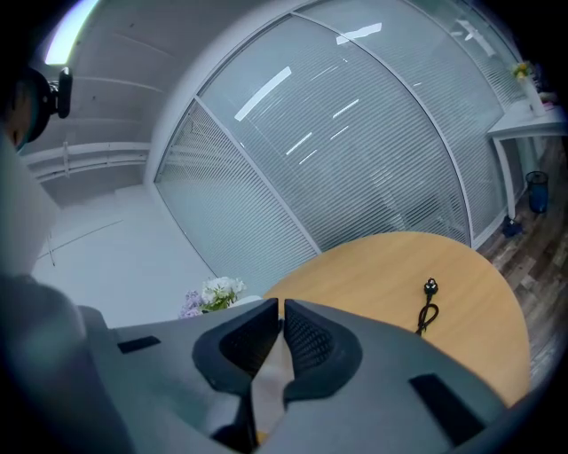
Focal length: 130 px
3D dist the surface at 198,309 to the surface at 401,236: 68.6 centimeters
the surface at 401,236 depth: 40.8 centimeters
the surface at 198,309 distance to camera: 26.3 centimeters
